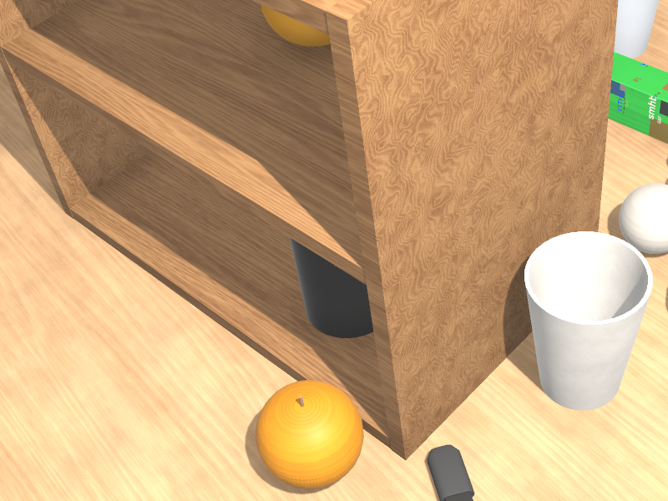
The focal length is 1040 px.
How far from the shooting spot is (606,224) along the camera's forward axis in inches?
34.64

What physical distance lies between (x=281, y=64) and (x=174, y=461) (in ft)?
0.99

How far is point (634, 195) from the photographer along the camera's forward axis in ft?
2.72

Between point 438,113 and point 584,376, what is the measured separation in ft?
0.81

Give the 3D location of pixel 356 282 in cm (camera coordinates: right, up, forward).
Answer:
(1.6, -2.4, 76.7)

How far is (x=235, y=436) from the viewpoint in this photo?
77.8 cm

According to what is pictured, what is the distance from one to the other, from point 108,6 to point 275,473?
0.40 m

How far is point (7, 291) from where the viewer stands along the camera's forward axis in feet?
2.99

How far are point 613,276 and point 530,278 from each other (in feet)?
0.22

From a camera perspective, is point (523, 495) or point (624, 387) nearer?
point (523, 495)

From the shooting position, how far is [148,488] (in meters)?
0.76

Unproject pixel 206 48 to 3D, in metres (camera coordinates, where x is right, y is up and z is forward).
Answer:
(-0.097, 0.154, 0.791)

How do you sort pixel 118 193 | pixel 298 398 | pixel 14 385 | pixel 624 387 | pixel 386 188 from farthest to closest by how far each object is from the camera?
pixel 118 193
pixel 14 385
pixel 624 387
pixel 298 398
pixel 386 188

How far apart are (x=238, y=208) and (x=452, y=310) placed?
0.978 ft

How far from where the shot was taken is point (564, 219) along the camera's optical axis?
0.76 m

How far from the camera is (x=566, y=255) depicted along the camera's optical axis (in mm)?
733

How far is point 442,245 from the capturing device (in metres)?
0.64

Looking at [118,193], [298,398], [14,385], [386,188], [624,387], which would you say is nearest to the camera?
[386,188]

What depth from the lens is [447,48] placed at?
0.55 meters

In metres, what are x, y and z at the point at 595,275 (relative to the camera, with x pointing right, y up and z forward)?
(0.186, -0.018, 0.742)

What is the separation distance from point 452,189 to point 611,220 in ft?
1.02

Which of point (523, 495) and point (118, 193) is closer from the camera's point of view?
point (523, 495)

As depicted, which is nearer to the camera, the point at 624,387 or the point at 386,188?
the point at 386,188
